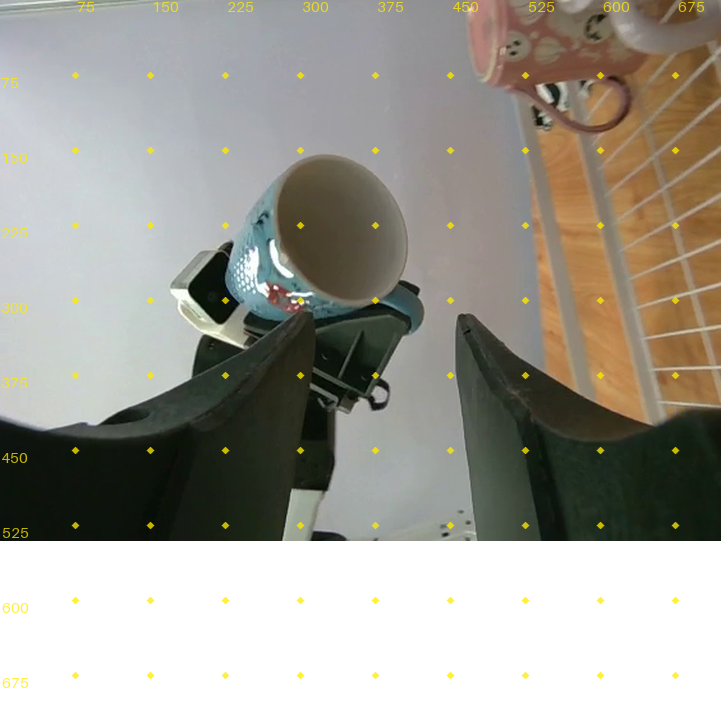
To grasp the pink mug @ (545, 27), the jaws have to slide right.
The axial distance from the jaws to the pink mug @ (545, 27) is twenty-five centimetres.
